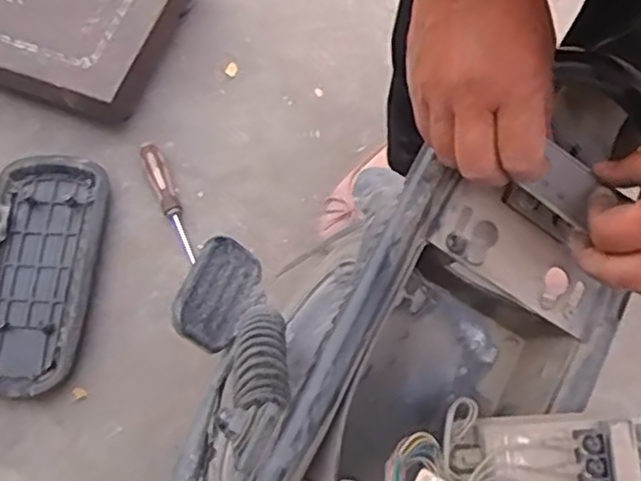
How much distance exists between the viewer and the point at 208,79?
106.0 cm

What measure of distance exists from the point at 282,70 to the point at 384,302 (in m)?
0.74

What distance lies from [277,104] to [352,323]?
2.328 ft

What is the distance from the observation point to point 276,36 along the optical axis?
3.589ft

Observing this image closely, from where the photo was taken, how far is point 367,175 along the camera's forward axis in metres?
0.72

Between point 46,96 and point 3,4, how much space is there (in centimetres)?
15.1

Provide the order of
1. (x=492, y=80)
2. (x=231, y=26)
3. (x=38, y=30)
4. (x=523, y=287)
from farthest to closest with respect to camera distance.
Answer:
(x=231, y=26) > (x=38, y=30) > (x=523, y=287) > (x=492, y=80)

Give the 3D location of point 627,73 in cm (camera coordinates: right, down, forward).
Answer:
(18.9, -10.3, 42.4)

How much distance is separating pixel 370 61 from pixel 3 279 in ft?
2.03

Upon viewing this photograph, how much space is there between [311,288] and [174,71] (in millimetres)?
447

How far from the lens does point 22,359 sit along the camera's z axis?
877mm

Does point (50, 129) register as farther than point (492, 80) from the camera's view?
Yes

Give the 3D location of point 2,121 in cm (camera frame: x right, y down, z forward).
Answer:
(-48.1, -18.1, 104.5)

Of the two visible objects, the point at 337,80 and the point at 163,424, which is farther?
the point at 337,80

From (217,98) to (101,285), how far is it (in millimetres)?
334

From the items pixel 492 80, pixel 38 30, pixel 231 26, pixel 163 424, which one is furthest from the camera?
pixel 231 26

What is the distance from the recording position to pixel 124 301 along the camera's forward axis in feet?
3.04

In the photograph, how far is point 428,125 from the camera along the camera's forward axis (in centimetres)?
38.6

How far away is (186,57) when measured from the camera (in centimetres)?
106.4

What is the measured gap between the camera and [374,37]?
109.0 cm

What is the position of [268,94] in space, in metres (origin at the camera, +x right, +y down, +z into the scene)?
(-0.079, -0.224, 1.056)

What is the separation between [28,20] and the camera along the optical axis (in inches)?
38.94

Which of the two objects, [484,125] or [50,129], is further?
[50,129]
